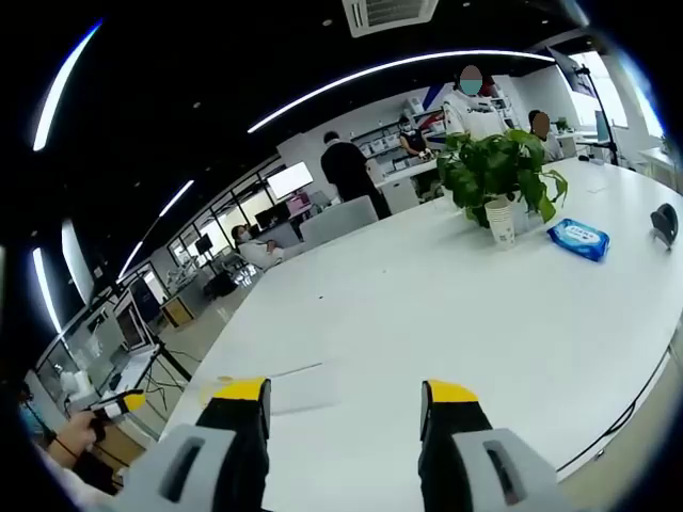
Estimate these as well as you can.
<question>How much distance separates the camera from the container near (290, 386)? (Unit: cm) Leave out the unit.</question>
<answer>38.4</answer>
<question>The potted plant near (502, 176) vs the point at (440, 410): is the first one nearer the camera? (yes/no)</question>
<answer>no</answer>
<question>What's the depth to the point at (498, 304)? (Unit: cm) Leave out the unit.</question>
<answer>32.4</answer>
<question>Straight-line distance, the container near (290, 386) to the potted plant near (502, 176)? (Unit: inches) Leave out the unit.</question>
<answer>24.7</answer>
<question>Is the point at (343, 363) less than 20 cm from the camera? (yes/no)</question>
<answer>no</answer>
